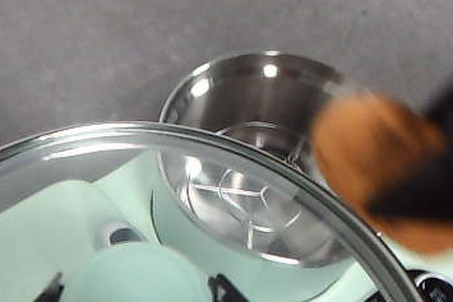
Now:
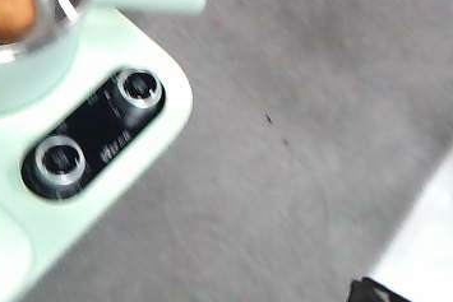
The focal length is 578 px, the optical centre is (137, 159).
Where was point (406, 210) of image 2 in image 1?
out of view
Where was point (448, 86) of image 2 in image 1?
out of view
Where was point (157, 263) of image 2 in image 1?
out of view
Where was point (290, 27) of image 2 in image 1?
out of view
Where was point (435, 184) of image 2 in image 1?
out of view
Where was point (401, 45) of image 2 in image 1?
out of view
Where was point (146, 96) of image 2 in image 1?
out of view
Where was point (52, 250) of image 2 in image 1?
out of view
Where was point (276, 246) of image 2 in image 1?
out of view
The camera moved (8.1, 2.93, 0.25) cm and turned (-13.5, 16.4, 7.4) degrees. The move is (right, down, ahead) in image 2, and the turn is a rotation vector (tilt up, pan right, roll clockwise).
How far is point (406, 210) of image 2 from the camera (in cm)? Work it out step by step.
Same point in image 1: out of view, so can't triangulate
Depth ≈ 52.6 cm
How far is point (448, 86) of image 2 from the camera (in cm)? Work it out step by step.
Same point in image 1: out of view, so can't triangulate
Depth ≈ 58.8 cm
